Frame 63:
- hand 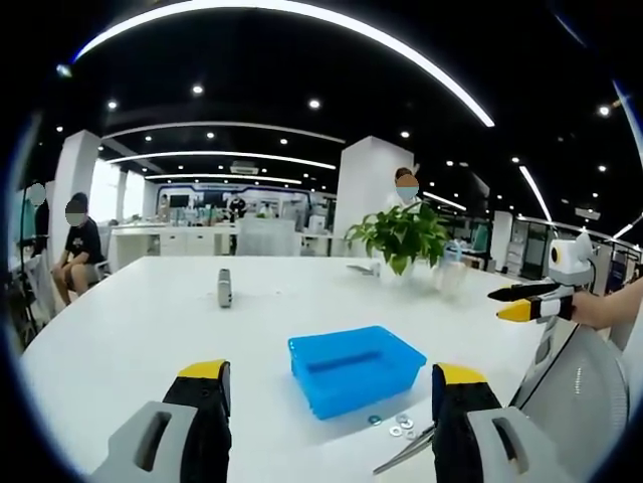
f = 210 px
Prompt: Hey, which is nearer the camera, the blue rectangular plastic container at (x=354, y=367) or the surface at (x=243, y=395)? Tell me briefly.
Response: Going with the surface at (x=243, y=395).

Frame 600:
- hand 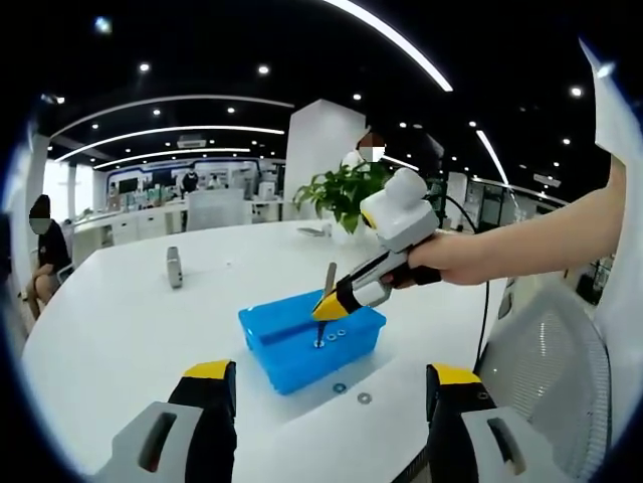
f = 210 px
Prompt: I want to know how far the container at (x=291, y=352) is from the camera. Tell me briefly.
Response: About 10.6 in from the camera.

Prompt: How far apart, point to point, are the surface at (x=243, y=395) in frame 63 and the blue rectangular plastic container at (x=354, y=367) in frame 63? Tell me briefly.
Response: approx 6.9 in

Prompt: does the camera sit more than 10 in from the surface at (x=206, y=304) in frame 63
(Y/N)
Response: Y

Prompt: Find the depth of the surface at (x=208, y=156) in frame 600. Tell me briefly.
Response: I'd say 154.7 in.

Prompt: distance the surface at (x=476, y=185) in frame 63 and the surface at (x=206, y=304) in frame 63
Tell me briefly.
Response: About 86.0 in, straight-line.

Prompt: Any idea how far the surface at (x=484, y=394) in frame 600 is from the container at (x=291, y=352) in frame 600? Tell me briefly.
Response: Straight line: 9.9 in.

